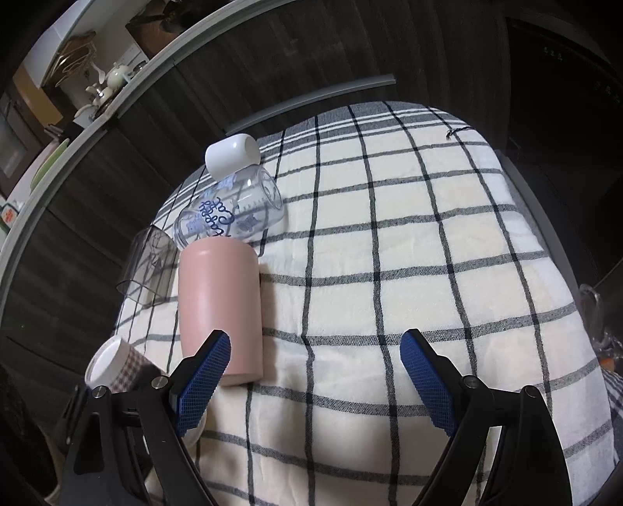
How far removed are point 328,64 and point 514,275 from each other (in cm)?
70.3

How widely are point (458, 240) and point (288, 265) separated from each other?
6.11 inches

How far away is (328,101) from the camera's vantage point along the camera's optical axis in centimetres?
61.3

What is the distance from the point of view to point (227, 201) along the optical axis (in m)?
0.21

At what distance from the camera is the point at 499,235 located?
0.16 meters

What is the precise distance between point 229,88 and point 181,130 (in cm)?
25.6

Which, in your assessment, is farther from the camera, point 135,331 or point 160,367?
point 135,331

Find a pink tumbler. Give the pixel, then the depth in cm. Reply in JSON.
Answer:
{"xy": [220, 308], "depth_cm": 15.6}

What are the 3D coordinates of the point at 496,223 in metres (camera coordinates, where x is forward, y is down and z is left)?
(0.166, -0.040, -0.161)

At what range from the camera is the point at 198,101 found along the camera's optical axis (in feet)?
1.91

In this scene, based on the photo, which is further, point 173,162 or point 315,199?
point 173,162

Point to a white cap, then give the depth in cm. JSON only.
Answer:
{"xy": [233, 154], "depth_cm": 29.5}

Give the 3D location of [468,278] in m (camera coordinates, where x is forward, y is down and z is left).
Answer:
(0.157, 0.008, -0.117)

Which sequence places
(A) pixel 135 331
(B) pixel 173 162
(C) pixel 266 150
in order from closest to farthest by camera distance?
1. (A) pixel 135 331
2. (C) pixel 266 150
3. (B) pixel 173 162

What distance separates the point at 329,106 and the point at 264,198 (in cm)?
61.2

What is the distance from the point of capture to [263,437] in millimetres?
150

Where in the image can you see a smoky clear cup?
[148,269]

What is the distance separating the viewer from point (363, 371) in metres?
0.15

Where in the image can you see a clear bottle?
(230, 216)

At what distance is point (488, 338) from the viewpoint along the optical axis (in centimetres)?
13.0

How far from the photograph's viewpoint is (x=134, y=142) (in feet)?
2.19
